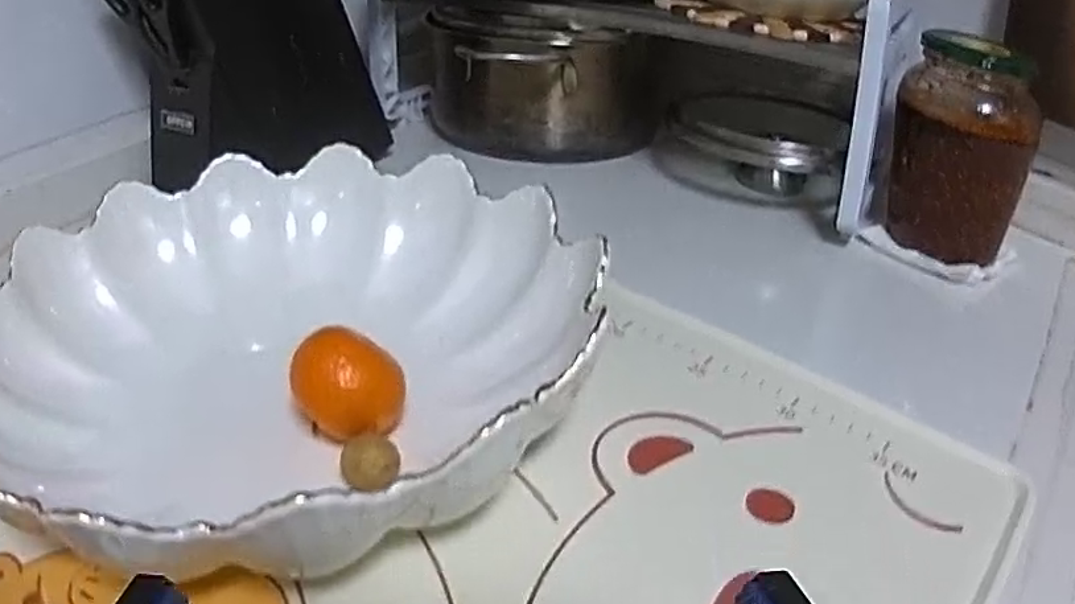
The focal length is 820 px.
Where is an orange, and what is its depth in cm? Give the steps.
Pixel: (349, 383)
Edge pixels: (303, 341), (392, 430)
Span in the image = sqrt((392 - 303)^2 + (430 - 341)^2) = 126 px
Real span ≈ 4.8 cm
Depth = focal length * real span / span in the image = 820 * 4.8 / 126 = 31.2 cm
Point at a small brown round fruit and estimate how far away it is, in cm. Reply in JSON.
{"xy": [370, 461], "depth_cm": 28.9}
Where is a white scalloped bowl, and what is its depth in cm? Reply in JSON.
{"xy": [114, 395], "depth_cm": 35.3}
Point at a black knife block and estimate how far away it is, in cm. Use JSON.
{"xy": [275, 85], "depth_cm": 50.9}
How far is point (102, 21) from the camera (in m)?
0.51
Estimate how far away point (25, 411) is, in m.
0.32
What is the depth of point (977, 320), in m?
0.42
